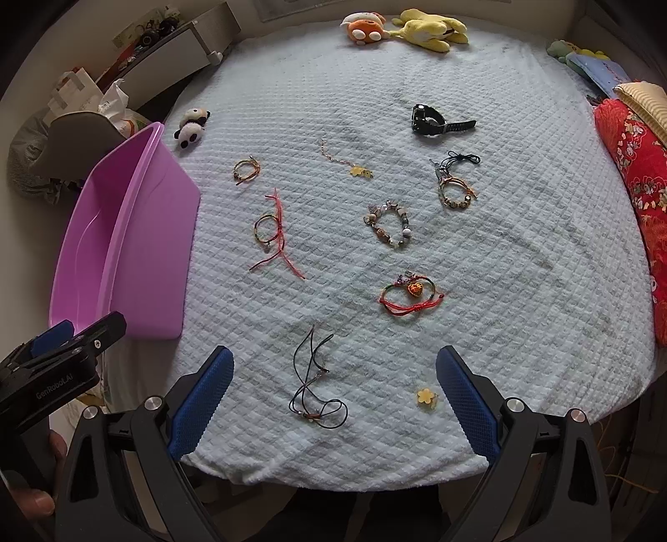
Kindly provide the distance between the point at (x=142, y=170) and the point at (x=248, y=168).
[A] 2 inches [B] 4 inches [C] 9 inches
[C]
the depth at the point at (x=517, y=285)?
[A] 12 inches [B] 23 inches
[A]
Which is farther out, the point at (x=239, y=444) or the point at (x=248, y=168)?
[A] the point at (x=239, y=444) [B] the point at (x=248, y=168)
[B]
Work out how far the point at (x=546, y=317) is from the camera's viewpoint.
[A] 21 inches [B] 11 inches [C] 3 inches [D] 6 inches
[B]
hey which is further back, the point at (x=142, y=170) or the point at (x=457, y=189)
[A] the point at (x=142, y=170) [B] the point at (x=457, y=189)
[B]
Can you tell how far the point at (x=394, y=339) is from the camera?
[A] 12 inches [B] 8 inches
[A]
